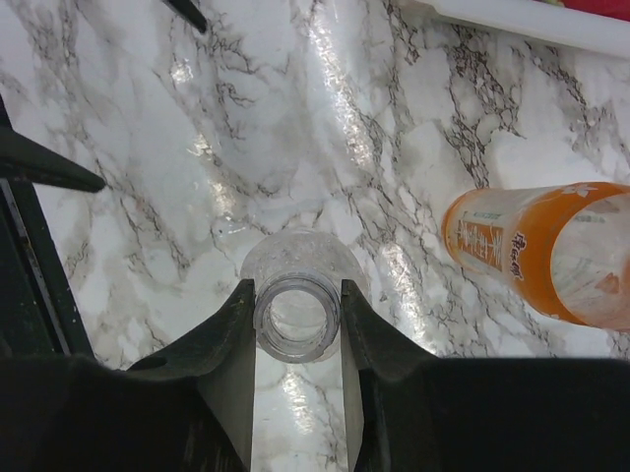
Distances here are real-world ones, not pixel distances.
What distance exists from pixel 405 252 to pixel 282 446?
21.3cm

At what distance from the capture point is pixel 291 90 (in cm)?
32.3

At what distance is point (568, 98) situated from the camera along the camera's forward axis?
30.7cm

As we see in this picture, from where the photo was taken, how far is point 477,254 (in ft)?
0.753

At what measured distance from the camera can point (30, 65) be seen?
33.8 cm

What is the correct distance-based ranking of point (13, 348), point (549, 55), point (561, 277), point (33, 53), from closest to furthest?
point (561, 277), point (549, 55), point (33, 53), point (13, 348)

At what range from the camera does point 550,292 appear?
0.152 m

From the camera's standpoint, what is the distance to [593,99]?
1.003 ft

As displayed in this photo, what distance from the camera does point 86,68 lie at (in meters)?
0.334

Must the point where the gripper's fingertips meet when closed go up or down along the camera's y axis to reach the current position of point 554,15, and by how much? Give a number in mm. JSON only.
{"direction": "up", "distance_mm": 139}

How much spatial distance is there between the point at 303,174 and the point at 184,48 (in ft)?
0.484

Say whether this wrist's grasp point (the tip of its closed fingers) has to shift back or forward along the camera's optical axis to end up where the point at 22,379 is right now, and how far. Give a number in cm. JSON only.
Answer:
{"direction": "back", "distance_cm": 10.9}

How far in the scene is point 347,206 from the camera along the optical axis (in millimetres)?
329

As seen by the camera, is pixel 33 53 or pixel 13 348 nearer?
pixel 33 53

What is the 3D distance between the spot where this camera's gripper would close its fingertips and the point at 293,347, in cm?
2.3

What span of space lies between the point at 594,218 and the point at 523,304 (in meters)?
0.209

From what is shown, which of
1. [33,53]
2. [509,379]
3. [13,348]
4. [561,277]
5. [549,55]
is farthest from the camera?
[13,348]

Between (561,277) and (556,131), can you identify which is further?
(556,131)

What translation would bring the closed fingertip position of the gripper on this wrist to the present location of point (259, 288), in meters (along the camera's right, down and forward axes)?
(-0.017, 0.000, 0.004)

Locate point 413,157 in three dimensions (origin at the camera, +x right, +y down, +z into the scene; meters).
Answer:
(0.080, -0.067, 0.321)

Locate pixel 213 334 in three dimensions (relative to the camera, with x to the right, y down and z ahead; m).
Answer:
(-0.027, 0.025, 0.100)

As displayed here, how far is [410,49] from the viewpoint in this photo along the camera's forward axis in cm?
31.2

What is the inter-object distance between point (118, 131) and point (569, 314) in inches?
13.96

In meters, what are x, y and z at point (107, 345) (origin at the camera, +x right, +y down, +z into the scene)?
(-0.197, 0.101, 0.359)

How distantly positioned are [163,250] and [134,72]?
0.157 meters

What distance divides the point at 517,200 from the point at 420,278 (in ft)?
0.468
